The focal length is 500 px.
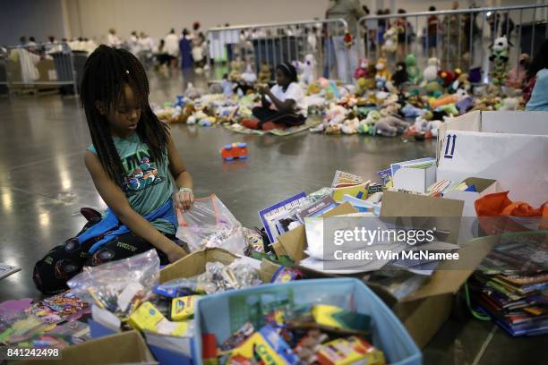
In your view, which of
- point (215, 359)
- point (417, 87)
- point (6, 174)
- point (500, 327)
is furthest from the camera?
point (417, 87)

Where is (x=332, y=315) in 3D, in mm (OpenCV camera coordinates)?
(164, 373, 1395)

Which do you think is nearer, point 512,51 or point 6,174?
point 6,174

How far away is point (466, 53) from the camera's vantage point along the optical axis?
11422mm

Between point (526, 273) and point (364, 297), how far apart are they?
2.75 feet

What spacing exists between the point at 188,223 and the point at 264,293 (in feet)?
3.44

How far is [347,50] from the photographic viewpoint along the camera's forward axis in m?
9.03

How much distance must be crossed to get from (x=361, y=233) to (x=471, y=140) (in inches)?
38.9

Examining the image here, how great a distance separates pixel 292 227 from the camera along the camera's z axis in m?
2.19

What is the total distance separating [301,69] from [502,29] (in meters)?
3.49

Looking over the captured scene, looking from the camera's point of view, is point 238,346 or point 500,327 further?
point 500,327

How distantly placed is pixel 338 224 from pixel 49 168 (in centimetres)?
377

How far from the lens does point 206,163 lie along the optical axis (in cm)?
475

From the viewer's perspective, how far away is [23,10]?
1007 inches

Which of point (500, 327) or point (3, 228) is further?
point (3, 228)

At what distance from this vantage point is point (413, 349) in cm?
119

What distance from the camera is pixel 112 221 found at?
2375mm

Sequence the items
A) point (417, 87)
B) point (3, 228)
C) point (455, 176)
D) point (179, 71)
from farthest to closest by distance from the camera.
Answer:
point (179, 71), point (417, 87), point (3, 228), point (455, 176)

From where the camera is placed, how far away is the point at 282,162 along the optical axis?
462 cm

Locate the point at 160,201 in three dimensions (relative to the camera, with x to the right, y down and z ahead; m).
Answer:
(-0.55, 0.09, 2.40)

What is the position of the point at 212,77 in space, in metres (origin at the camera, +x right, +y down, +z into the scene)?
(-1.70, -2.92, 13.80)

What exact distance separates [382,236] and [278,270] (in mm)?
429

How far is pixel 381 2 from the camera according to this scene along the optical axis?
60.0 ft
